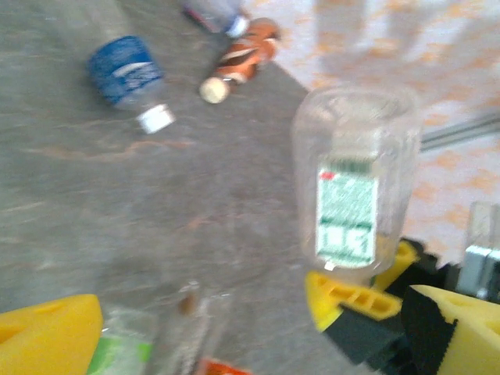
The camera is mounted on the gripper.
Please work out how wide the bottle at 356,134 is. Reply in plain English. Answer: Around 57 mm across.
Need depth of the bottle at 356,134 from the camera. Reply in plain English. Answer: Maybe 140 mm.
